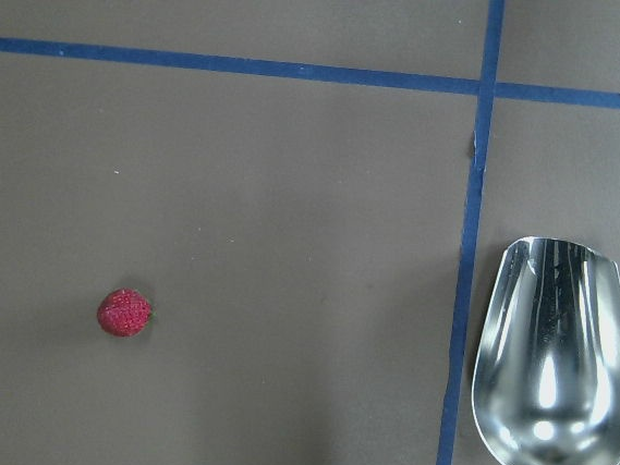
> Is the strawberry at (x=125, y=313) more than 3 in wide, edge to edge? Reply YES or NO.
NO
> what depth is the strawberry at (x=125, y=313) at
0.317 m
